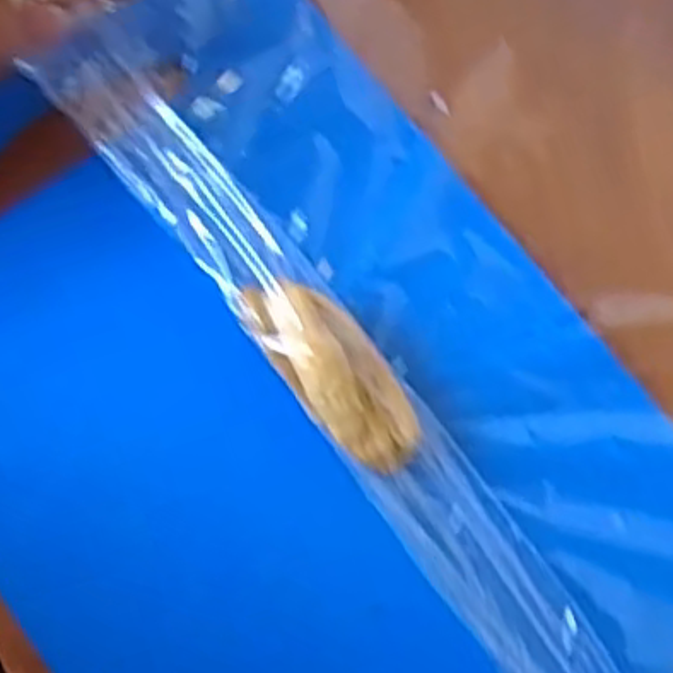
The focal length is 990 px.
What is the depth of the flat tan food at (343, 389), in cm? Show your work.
Edges: (269, 286), (404, 467)
True span ≈ 8.3 cm
Apparent span = √((404 - 269)² + (467 - 286)²) = 226 px
Distance from the camera = focal length × true span / apparent span = 990 × 8.3 / 226 = 36.4 cm
